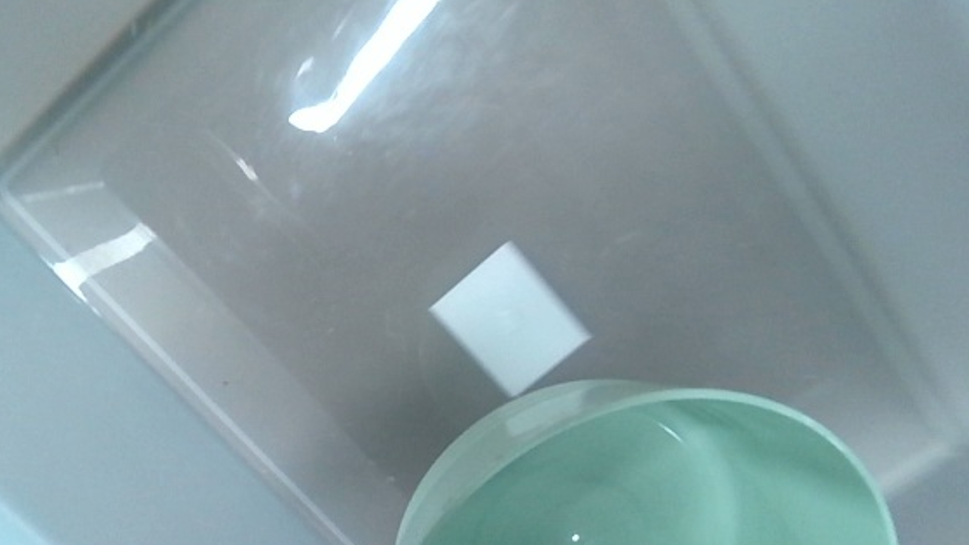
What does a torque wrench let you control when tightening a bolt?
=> How much torque is applied
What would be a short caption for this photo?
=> Green cup and white square on a clear tray
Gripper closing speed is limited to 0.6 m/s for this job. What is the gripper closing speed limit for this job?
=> The gripper closing speed limit is 0.6 m/s.
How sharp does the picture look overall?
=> Slightly soft and blurry
Hey, how wide's the white label at pixel column 510, row 317 in cm? Return JSON.
=> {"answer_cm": 4.5}
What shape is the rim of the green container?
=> Round
